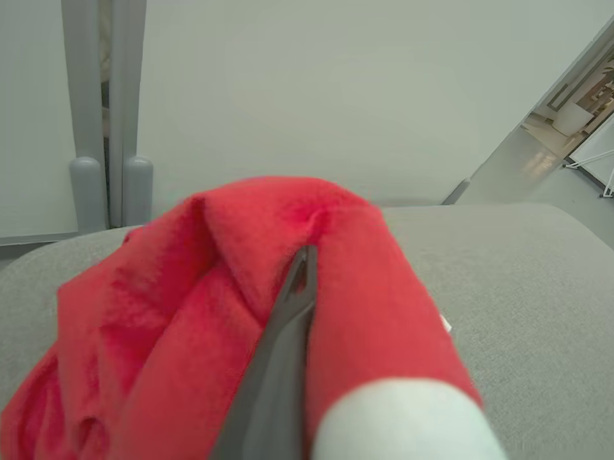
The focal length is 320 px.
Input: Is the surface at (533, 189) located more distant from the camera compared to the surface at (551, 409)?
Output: yes
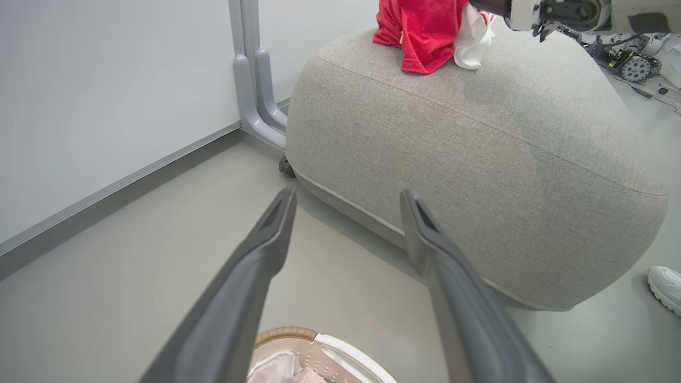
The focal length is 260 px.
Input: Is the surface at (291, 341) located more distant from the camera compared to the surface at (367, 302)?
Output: no
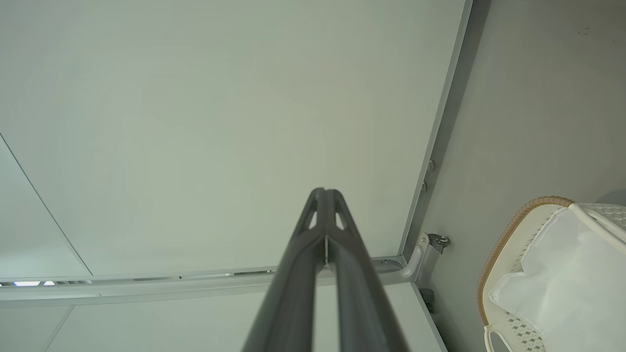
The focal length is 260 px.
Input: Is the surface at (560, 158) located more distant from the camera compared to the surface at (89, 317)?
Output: no
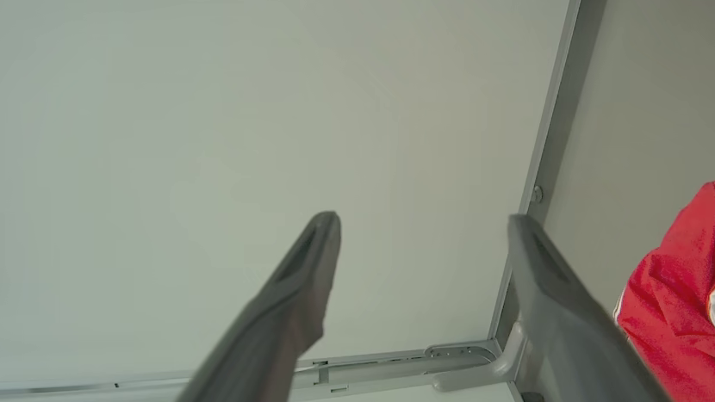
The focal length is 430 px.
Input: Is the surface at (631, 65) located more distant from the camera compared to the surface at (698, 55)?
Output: yes
